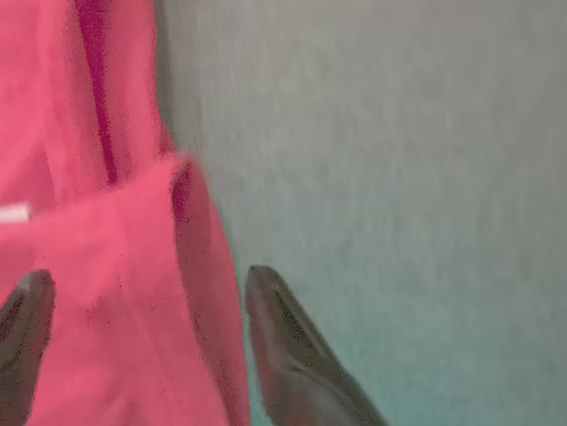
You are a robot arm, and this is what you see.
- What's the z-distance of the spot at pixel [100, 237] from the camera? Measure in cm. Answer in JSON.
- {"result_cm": 12.3}
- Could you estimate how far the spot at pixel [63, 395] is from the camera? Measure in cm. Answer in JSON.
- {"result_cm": 12.8}
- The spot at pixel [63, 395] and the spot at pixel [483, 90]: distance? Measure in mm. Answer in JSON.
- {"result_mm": 148}
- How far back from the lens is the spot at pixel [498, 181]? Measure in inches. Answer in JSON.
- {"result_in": 6.1}
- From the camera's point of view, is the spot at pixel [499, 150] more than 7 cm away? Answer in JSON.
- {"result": true}
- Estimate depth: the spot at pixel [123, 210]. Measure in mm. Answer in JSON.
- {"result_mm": 120}
